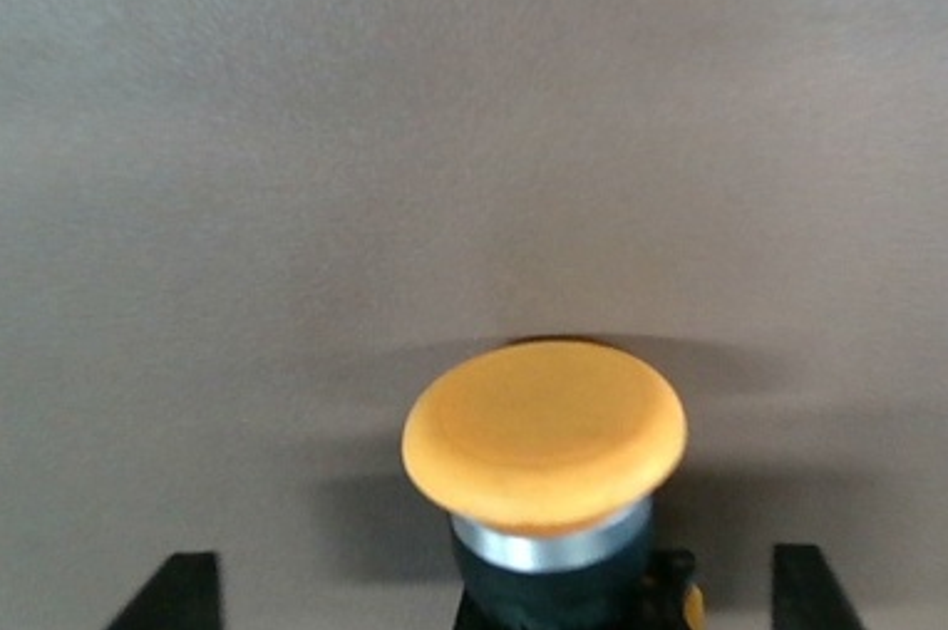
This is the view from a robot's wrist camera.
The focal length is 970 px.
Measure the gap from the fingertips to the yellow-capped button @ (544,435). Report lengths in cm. 4.9 cm.
